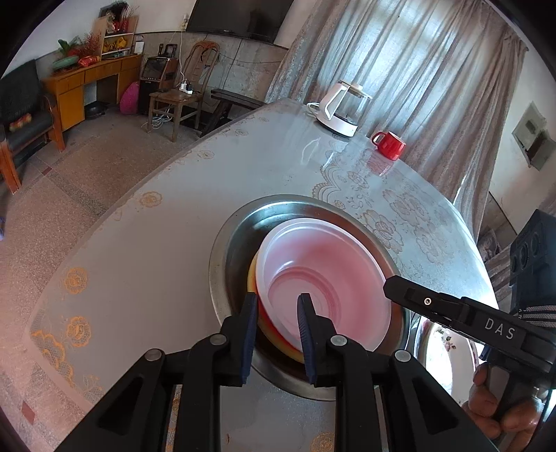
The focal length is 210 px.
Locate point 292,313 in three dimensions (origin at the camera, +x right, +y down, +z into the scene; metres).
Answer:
(0.014, 0.061, 0.179)

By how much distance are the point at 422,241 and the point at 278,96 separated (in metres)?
1.788

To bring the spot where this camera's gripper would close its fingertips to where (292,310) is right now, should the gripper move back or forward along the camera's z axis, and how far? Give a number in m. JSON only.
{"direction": "forward", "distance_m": 0.050}

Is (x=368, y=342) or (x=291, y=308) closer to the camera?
(x=368, y=342)

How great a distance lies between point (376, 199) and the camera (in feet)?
1.295

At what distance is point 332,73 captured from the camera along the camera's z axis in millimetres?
1315

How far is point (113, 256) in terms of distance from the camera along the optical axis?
6.01 inches

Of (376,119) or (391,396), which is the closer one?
(391,396)

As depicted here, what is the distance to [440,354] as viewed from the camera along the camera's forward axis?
18.7 cm

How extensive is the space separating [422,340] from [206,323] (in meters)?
0.211

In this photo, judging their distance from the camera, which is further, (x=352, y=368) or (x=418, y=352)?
(x=418, y=352)

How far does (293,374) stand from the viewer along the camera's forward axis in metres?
0.102

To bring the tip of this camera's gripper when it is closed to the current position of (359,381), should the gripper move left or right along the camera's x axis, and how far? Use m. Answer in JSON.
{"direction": "right", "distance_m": 0.026}

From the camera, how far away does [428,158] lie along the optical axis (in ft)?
4.631

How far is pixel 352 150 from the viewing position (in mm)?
540

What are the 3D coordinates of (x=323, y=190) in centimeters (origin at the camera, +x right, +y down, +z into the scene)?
(7.6, -8.5, 33.3)

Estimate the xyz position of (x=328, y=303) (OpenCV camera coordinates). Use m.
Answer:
(0.049, 0.057, 0.193)

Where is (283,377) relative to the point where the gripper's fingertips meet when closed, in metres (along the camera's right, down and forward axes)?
(0.004, 0.038, -0.031)

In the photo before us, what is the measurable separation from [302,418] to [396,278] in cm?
13.4

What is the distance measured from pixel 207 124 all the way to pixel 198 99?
317 millimetres

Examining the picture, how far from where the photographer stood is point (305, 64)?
4.354 ft

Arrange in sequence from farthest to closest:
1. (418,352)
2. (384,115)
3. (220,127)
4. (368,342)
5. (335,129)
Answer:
(384,115), (335,129), (220,127), (418,352), (368,342)

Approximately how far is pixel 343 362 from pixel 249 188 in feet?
0.795

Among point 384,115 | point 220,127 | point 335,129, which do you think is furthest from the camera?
point 384,115

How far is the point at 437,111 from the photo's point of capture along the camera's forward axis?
1162mm

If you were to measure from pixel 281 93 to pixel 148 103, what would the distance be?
144.2 cm

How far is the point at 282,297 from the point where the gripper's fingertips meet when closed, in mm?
56
